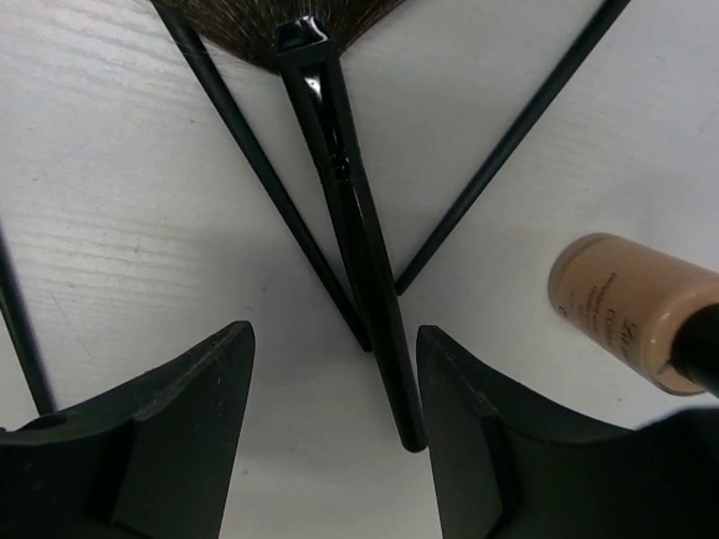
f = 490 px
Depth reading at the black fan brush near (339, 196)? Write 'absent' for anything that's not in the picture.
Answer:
roughly 14.5 centimetres
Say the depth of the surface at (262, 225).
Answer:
roughly 15.3 centimetres
